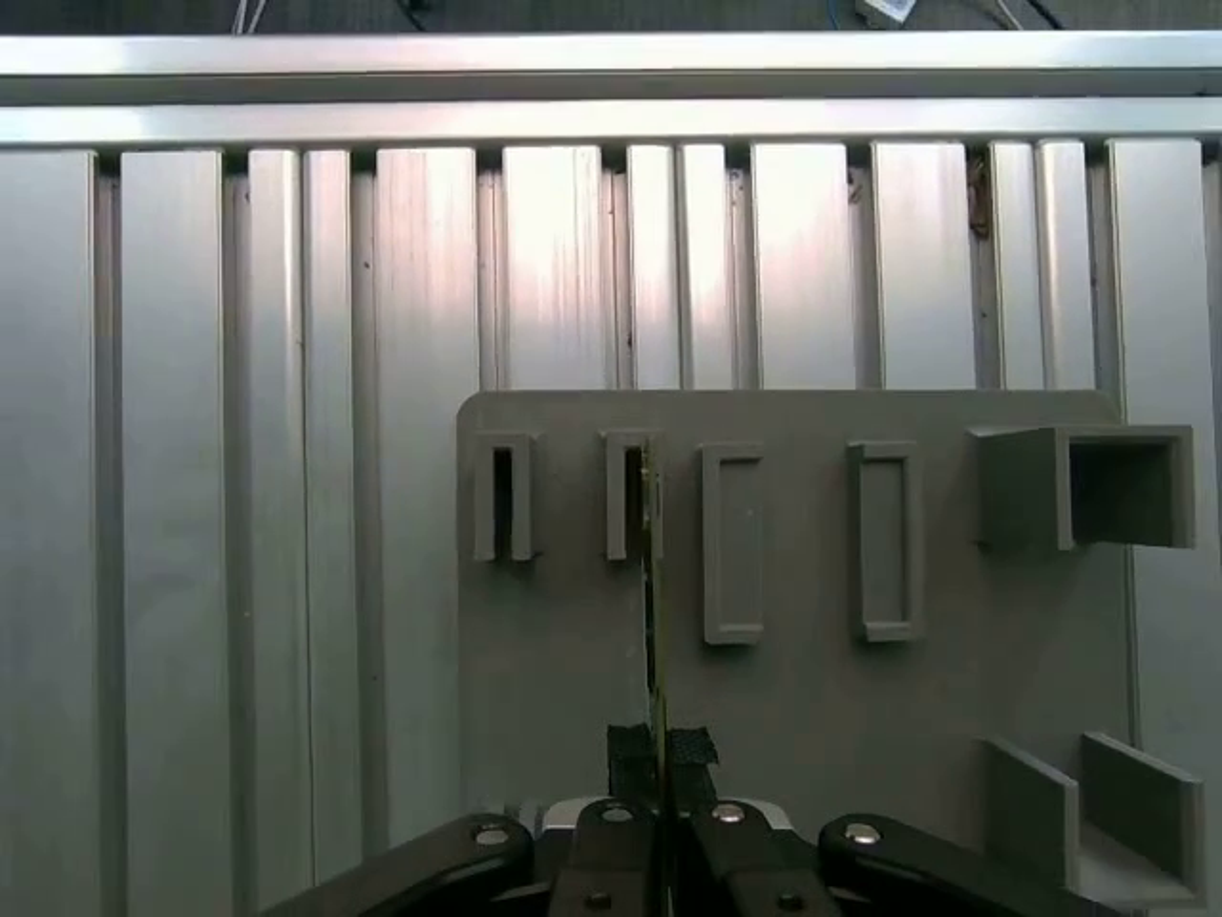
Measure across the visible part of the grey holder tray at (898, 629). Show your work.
True span ≈ 20.9 cm
Edges: (461, 648), (1131, 648)
Span in pixels = 1131 − 461 = 670 px
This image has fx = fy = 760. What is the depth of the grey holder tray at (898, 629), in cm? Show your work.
Distance from the camera = focal length × true span ÷ span in pixels = 760 × 20.9 ÷ 670 = 23.7 cm
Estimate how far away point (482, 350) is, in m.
0.240
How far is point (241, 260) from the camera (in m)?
0.241
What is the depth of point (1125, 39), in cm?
24.7
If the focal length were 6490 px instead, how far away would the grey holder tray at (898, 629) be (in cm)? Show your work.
Distance from the camera = focal length × true span ÷ span in pixels = 6490 × 20.9 ÷ 670 = 202.4 cm
